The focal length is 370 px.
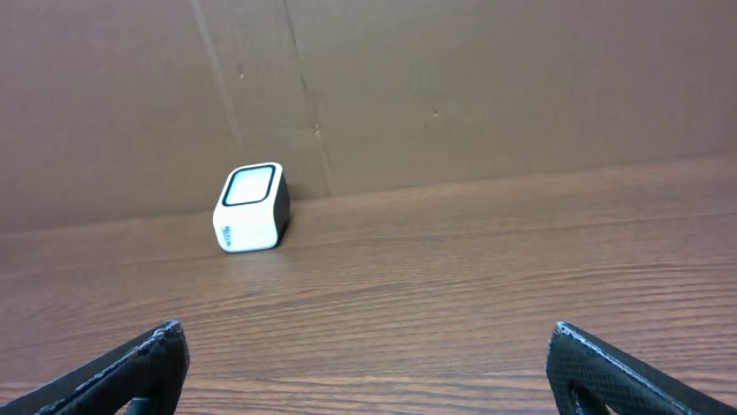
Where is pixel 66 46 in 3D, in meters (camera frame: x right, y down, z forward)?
(-0.496, -0.264, 0.614)

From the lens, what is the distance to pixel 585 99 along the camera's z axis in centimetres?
53.7

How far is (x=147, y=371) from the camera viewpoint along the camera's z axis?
7.9 centimetres

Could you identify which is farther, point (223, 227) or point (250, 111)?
point (250, 111)

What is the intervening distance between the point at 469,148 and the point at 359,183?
0.19 meters

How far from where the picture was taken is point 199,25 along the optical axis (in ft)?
1.86

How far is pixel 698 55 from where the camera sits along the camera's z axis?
496 millimetres

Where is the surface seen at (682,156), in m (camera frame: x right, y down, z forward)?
(0.472, -0.074, 0.550)

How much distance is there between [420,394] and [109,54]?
0.69 m

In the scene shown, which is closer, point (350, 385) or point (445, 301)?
point (350, 385)

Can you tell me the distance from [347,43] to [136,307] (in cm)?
45.4

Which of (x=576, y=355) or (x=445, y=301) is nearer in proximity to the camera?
(x=576, y=355)

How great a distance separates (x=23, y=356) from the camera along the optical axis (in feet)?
1.34

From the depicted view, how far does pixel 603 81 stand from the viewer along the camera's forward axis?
524 millimetres

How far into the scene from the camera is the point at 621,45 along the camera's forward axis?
50.2cm

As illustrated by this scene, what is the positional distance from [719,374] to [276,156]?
1.938ft

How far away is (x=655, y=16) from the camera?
19.01 inches
